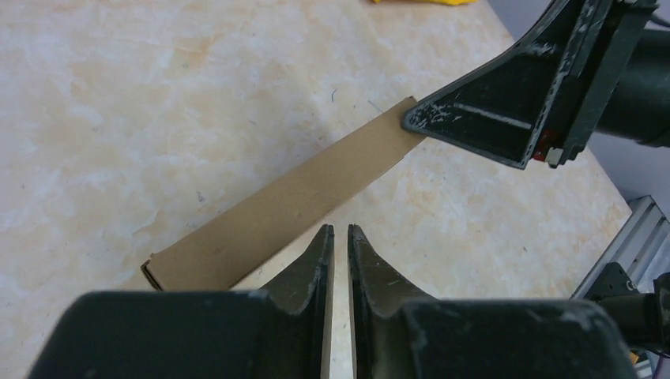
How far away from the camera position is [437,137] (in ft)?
0.727

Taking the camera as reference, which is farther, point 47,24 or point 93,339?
point 47,24

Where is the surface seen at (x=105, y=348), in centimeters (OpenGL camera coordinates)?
(-2.1, -1.4, -3.0)

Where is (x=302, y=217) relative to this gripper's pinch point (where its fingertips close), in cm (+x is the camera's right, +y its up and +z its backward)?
(-2.0, 0.5, -2.7)

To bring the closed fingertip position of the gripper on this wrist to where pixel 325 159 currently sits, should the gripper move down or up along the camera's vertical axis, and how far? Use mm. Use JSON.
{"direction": "up", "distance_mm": 36}

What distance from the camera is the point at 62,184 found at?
0.252 meters

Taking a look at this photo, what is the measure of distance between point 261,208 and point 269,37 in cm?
27.9

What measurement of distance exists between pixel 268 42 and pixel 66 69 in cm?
18.7

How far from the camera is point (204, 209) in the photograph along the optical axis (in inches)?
11.34

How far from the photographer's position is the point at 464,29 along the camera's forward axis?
1.801 ft

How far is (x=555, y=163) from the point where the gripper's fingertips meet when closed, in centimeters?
12.8

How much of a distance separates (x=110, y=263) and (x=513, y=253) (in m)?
0.421

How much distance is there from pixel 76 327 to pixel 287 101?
1.138 ft

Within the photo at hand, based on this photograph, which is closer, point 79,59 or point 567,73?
point 567,73

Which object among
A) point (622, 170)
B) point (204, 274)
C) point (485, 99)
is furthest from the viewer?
point (622, 170)

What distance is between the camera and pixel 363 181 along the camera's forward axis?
20.1 centimetres

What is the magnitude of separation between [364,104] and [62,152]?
29.1 cm

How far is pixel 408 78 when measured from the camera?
1.482 feet

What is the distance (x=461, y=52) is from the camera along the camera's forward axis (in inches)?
20.62

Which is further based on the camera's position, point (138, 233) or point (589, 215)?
point (589, 215)

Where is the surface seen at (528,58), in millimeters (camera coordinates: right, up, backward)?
(100, 70, -180)

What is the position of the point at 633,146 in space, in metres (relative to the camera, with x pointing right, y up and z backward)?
(0.511, 0.075, -0.589)

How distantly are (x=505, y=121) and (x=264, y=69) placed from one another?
0.259 metres

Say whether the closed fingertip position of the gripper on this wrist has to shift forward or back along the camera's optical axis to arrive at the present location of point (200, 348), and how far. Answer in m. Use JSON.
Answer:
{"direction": "back", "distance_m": 0.115}

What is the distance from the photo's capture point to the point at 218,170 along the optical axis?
30.5 cm

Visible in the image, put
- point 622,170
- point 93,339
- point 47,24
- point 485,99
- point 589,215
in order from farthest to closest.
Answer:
point 622,170
point 589,215
point 47,24
point 485,99
point 93,339

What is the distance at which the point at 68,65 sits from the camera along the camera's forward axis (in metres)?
0.282
